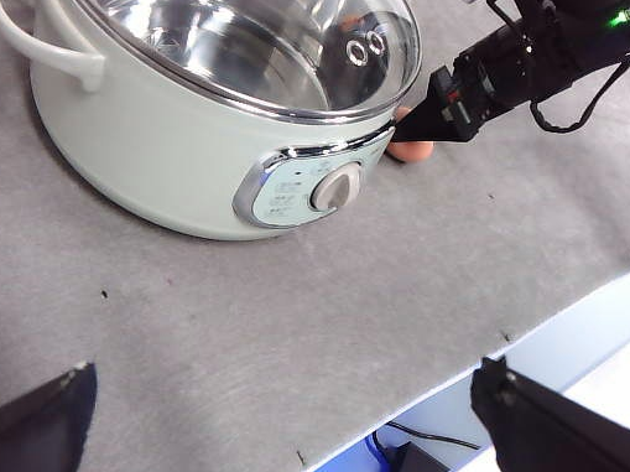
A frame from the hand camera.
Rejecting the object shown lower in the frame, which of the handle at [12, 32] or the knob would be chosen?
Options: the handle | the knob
the handle
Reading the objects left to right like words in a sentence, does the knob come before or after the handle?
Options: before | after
after
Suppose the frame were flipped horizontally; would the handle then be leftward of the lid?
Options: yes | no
no
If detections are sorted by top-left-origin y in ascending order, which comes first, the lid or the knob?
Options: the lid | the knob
the lid
